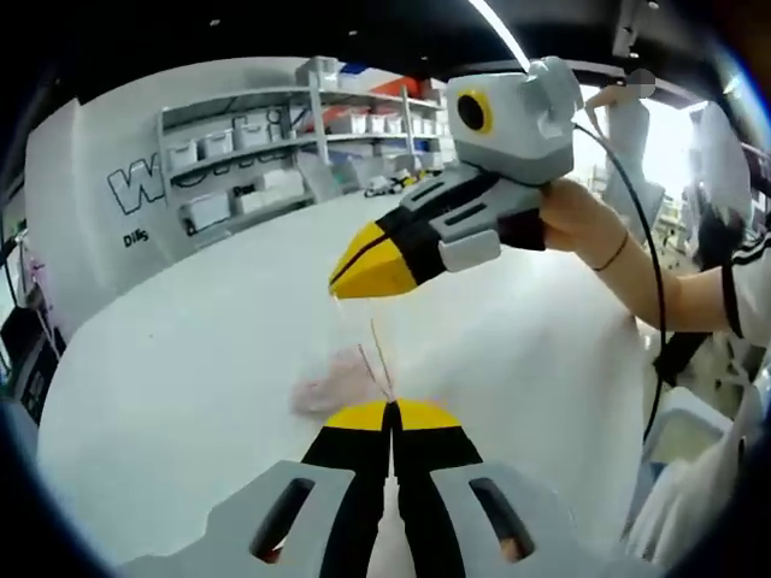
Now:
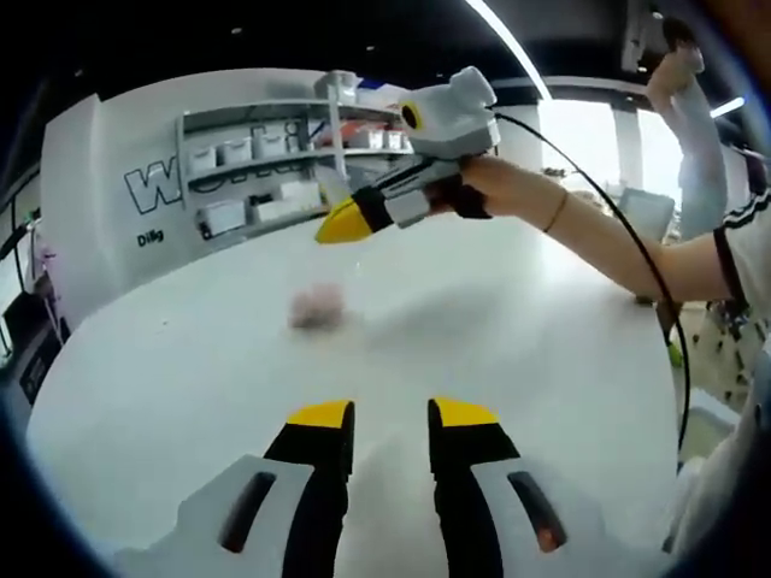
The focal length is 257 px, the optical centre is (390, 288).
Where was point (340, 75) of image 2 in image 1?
[322, 61]
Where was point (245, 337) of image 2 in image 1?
[223, 352]
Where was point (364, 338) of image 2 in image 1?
[332, 353]
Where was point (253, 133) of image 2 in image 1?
[234, 123]
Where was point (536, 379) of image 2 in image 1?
[499, 400]
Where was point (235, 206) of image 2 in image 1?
[218, 199]
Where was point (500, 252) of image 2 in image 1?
hidden
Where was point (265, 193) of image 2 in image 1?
[248, 183]
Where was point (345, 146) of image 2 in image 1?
[327, 132]
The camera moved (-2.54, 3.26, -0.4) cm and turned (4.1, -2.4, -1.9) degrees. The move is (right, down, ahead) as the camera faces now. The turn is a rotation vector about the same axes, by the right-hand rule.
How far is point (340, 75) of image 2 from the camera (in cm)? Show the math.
Match in image 1: (322, 61)
Lens distortion: too large to triangulate
Depth by eye ≈ 212.2 cm
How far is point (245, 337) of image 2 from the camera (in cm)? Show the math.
Match in image 1: (223, 352)
Lens distortion: too large to triangulate
Depth by eye ≈ 27.8 cm
